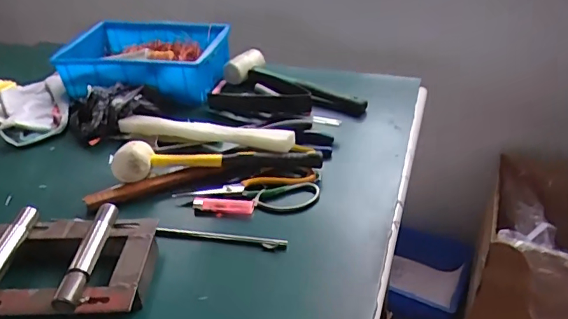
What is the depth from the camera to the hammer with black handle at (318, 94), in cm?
84.0
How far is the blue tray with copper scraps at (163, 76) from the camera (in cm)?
91.7
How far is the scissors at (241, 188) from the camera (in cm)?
61.3
